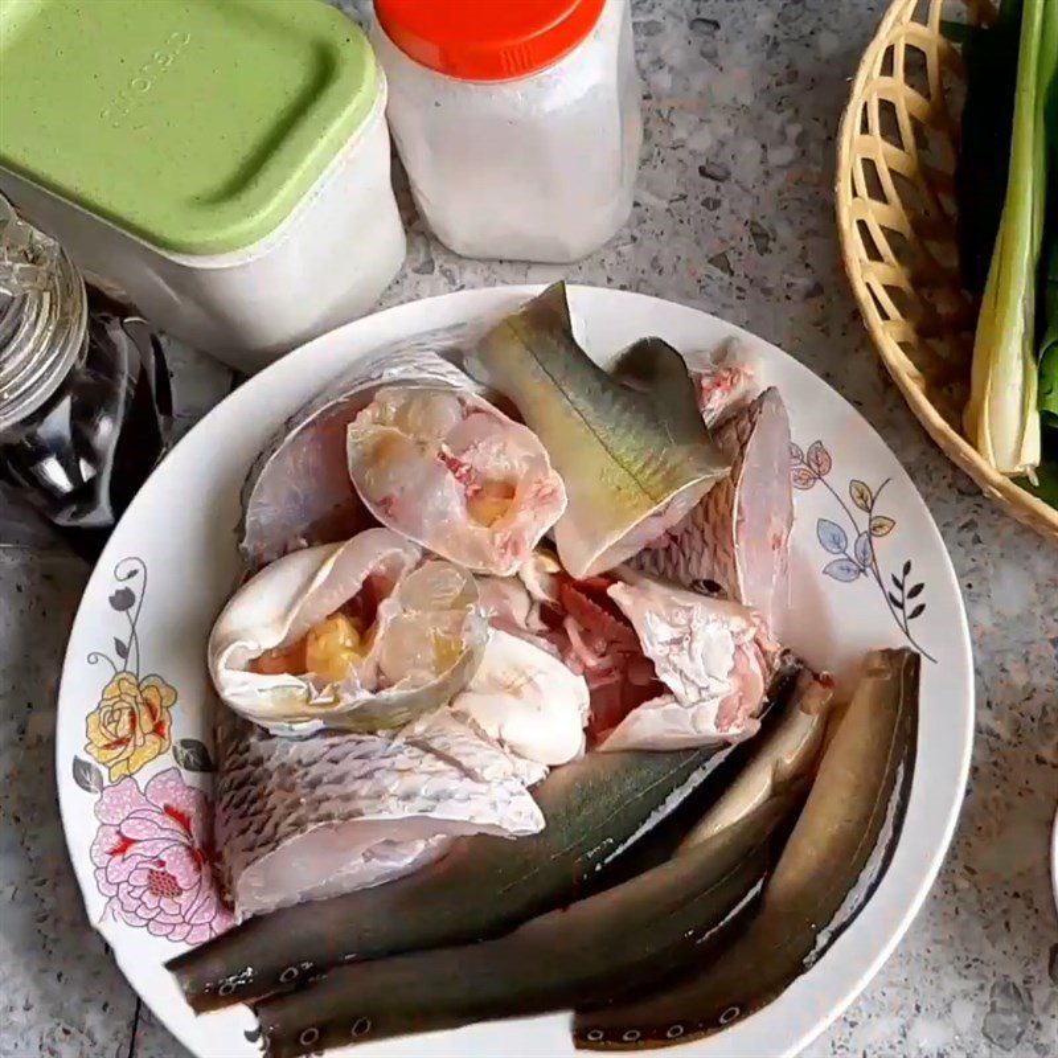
Estimate the real-world distance between the spot at (763, 882) and the raw fish piece located at (458, 881).
=> 8.7 cm
Estimate the real-world distance between the spot at (597, 858) and the spot at (630, 561).
=> 8.9 cm
Give me the depth of the raw fish piece located at (458, 881).
=> 60.4 cm
Please report the distance between the lens and the spot at (763, 882).
=> 60.2 cm
How far away from the viewer does the spot at (217, 874) sit?
=> 61.1 cm
What distance separates the spot at (597, 858) from the camera?
=> 61.0 cm
